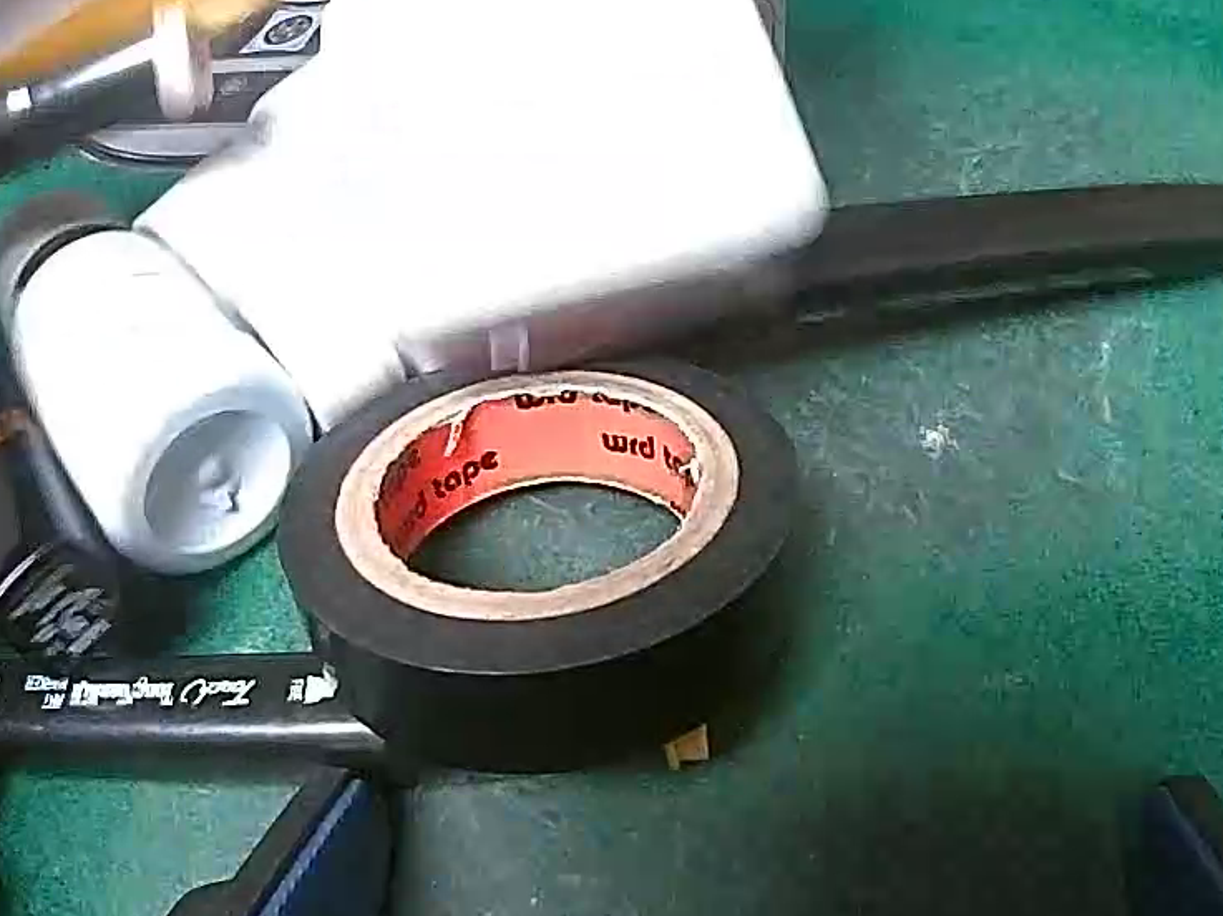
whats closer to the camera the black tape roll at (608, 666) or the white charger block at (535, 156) the black tape roll
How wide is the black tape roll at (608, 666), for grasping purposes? approximately 58mm
